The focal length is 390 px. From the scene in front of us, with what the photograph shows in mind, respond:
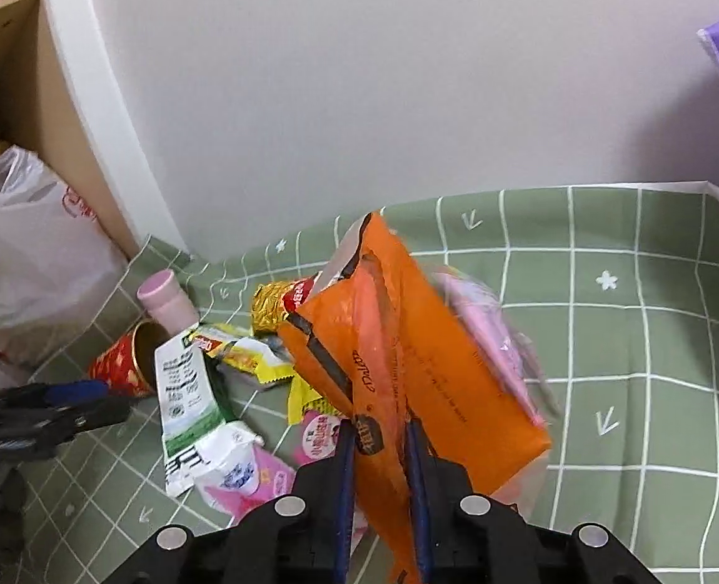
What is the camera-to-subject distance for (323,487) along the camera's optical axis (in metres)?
0.090

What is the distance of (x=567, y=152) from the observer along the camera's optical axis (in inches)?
9.42

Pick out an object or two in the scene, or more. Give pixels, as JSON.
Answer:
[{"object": "orange snack bag", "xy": [421, 354]}, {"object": "white plastic bag", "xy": [3, 254]}]

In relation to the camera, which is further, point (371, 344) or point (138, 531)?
point (138, 531)

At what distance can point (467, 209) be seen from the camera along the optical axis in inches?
11.37

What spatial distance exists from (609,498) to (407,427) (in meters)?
0.139

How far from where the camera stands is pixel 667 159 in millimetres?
199

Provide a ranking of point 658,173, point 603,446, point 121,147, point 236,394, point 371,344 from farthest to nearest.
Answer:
point 121,147 → point 236,394 → point 658,173 → point 603,446 → point 371,344

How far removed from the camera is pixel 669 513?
0.414 feet

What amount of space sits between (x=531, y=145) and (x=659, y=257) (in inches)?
4.94

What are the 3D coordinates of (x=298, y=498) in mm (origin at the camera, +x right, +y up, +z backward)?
(-15, -48, -82)

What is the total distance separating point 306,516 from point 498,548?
4.3 cm

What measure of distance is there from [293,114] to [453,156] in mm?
147

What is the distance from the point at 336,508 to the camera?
83mm

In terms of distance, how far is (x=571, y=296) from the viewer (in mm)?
239

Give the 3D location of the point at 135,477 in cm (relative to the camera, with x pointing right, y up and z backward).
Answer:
(-21.0, -16.3, -28.3)

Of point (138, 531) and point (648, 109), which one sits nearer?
point (648, 109)

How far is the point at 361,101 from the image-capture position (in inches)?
11.38
